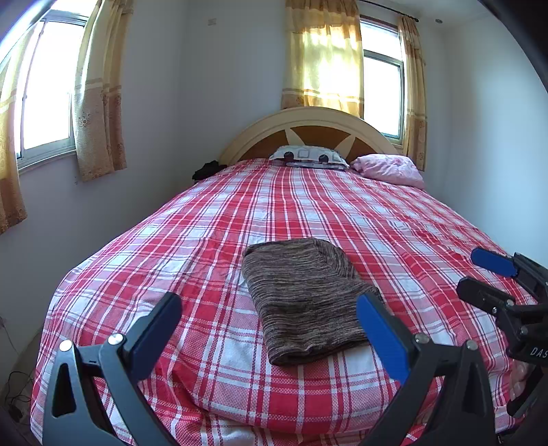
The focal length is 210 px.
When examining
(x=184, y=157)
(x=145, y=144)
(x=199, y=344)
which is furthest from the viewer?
(x=184, y=157)

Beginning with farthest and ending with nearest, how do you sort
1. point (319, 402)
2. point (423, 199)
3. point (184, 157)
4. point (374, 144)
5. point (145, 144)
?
point (184, 157), point (374, 144), point (145, 144), point (423, 199), point (319, 402)

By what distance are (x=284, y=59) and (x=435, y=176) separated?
6.644 ft

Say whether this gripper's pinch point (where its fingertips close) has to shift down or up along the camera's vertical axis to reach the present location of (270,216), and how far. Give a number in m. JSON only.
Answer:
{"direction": "up", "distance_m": 0.088}

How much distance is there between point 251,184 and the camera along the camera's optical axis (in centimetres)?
104.7

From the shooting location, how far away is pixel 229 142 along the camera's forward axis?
6.329 ft

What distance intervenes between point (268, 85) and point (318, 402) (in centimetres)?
218.4

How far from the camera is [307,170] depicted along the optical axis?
1429 mm

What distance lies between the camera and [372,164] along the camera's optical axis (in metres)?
1.39

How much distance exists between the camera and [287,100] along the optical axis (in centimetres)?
166.0

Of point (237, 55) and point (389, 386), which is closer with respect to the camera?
point (389, 386)

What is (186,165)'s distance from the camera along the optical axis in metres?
2.05

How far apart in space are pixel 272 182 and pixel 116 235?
1134 mm

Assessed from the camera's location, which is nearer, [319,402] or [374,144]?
[319,402]

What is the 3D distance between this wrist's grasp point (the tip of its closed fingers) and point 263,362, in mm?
161

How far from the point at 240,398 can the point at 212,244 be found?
357 mm

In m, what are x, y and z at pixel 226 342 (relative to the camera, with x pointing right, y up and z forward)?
(-0.056, -0.149, 0.254)

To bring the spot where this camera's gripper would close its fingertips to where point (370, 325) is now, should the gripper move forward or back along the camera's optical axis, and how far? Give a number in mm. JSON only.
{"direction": "back", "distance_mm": 45}

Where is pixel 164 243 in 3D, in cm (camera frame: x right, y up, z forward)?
(-26.2, -2.4, 48.7)

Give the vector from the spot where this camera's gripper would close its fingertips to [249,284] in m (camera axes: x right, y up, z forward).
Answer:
(-0.028, -0.045, 0.190)

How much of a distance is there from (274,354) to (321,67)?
7.093 ft

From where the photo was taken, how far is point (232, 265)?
0.41 meters

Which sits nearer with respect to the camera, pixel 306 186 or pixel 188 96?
pixel 306 186

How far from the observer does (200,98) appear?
174.3cm

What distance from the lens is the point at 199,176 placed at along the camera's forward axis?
1.70 m

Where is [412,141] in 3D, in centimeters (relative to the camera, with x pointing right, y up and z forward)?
(142.8, 90.5, 154.9)

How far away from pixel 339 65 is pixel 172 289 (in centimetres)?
218.2
